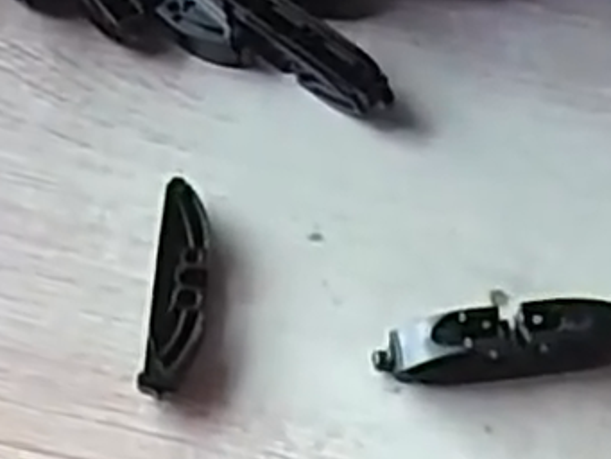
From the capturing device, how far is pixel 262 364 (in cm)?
39.6

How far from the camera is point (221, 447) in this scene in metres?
0.38

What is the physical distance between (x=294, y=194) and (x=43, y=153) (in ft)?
0.32

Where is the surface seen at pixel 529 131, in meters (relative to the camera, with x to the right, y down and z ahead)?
(0.081, -0.036, 0.447)

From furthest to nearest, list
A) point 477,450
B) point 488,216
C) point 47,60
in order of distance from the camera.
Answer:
point 47,60
point 488,216
point 477,450

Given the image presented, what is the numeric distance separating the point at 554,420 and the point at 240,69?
179mm

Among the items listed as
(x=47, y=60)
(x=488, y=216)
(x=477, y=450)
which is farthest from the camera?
(x=47, y=60)

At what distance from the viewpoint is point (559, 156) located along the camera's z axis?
44.1cm

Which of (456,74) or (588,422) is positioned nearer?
(588,422)

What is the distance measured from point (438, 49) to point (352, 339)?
13.2 centimetres

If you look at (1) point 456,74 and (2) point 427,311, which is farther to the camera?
(1) point 456,74

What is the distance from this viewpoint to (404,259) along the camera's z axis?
0.42 meters

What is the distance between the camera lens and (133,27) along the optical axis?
0.46m

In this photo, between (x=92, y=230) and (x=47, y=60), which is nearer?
(x=92, y=230)

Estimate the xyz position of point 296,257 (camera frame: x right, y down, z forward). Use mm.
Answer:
(-3, 10, 420)

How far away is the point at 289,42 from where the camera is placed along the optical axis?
45.6 centimetres

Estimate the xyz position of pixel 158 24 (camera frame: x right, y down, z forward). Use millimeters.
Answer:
(-57, -79, 466)

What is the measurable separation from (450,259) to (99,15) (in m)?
0.17

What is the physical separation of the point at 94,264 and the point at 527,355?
0.493 feet

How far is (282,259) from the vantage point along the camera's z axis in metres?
0.42

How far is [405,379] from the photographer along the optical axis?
0.39 meters

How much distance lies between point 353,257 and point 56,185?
0.11m

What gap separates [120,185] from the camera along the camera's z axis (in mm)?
438
